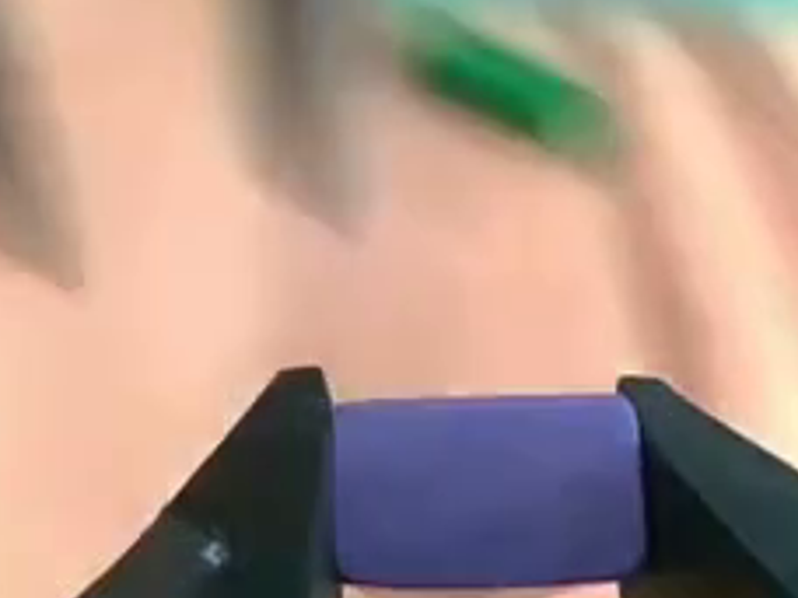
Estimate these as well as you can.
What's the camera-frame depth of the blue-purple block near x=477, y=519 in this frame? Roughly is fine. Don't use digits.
eight centimetres
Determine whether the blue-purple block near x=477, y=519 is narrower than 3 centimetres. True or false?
true
